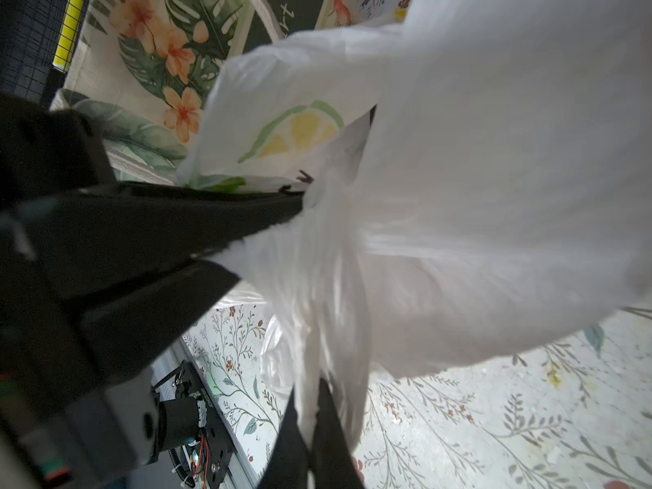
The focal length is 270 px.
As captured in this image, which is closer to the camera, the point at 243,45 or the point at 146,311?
the point at 146,311

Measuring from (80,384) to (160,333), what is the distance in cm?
1.9

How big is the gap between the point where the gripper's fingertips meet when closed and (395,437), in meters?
0.19

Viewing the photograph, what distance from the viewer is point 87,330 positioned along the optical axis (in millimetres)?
61

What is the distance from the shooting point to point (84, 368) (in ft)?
0.21

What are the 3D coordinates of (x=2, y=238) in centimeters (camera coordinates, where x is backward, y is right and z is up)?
(-5.2, -6.6, 0.1)

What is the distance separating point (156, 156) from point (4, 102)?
157 millimetres

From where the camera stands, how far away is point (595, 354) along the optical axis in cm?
17.1

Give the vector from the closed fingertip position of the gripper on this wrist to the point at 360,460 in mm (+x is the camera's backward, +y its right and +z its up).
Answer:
(-159, 36, -135)

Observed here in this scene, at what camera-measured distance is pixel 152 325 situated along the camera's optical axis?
0.07 meters

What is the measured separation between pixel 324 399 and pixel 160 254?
0.06 meters

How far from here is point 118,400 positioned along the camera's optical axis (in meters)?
0.07

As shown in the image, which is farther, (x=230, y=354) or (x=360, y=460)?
(x=230, y=354)

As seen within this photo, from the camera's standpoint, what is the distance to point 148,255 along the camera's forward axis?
0.07m

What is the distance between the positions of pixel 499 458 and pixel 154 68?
0.35 metres

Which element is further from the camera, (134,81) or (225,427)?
(225,427)

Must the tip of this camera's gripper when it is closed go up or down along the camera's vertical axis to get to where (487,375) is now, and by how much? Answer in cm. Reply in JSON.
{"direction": "down", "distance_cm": 3.9}

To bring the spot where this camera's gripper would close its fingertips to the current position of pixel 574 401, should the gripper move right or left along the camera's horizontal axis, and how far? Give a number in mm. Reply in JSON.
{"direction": "right", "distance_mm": 154}

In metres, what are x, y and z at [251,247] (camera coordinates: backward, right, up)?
(-0.086, -0.024, -0.001)

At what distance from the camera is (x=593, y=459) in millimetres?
165

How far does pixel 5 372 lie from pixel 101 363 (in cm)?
1.8

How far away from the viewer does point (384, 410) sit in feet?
0.82

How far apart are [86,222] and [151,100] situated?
7.38 inches

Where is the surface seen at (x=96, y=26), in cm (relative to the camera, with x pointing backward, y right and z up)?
(-15.9, -14.2, 12.7)

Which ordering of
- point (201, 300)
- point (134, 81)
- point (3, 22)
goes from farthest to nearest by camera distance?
point (3, 22)
point (134, 81)
point (201, 300)

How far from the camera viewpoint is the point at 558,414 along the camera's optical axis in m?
0.18

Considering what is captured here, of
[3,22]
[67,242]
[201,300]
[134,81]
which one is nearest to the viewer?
[67,242]
